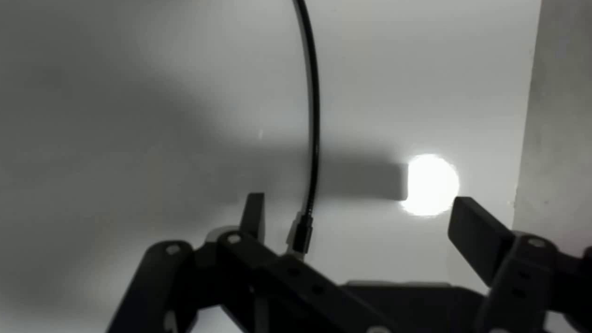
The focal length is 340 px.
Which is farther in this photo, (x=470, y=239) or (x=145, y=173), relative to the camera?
(x=145, y=173)

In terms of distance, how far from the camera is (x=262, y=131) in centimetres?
18.1

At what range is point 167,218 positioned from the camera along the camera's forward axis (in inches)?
7.27

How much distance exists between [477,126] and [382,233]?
0.260 feet

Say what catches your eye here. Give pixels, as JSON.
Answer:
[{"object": "charging cable", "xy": [314, 105]}]

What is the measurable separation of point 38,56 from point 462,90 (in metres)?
0.214

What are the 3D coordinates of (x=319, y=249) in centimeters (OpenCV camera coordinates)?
(1.3, 4.7, 19.5)

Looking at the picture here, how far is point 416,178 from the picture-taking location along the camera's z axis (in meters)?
0.192

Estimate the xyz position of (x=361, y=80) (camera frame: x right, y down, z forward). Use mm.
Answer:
(34, -45, 180)

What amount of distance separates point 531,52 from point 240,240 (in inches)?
7.18

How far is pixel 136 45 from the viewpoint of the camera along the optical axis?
16.8 centimetres

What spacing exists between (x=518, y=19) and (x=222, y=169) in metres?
0.174

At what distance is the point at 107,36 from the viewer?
166mm

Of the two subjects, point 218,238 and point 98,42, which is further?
point 98,42

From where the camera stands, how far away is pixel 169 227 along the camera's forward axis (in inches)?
7.31

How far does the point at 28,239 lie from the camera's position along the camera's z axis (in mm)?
179

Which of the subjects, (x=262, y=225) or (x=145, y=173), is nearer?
(x=262, y=225)

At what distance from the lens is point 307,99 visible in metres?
0.179
